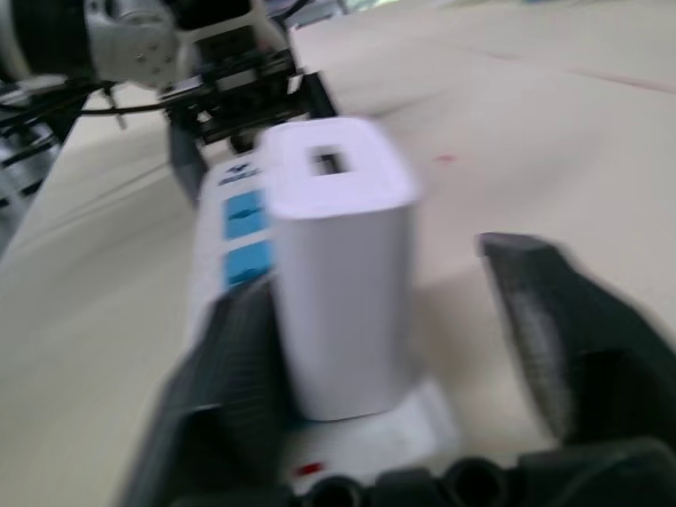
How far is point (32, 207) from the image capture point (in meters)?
0.347

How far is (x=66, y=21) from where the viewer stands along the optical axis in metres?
0.261

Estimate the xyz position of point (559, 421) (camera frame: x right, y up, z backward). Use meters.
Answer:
(0.034, -0.026, -0.068)

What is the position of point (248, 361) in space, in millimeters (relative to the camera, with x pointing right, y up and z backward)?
(-13, -16, -66)

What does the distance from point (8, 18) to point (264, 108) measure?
0.157 m

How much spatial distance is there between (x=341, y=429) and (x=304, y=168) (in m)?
0.046

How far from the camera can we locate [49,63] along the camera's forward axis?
0.272m

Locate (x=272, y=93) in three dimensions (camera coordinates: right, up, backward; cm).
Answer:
(-3.6, 8.8, -24.6)

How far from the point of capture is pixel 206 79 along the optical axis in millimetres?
227

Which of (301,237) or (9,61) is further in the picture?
(9,61)

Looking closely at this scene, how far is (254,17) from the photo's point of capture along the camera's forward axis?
23.3 centimetres

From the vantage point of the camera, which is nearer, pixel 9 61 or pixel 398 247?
pixel 398 247

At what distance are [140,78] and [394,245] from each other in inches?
11.30

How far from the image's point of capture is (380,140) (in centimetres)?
8.0

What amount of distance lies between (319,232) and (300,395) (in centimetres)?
3.2

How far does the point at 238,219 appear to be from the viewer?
0.506ft

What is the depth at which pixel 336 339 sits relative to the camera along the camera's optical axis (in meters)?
0.071

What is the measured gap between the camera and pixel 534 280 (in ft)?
0.242

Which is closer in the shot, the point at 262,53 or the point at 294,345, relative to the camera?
the point at 294,345

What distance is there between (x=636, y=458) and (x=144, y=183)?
0.338 metres

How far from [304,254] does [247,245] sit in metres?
0.076
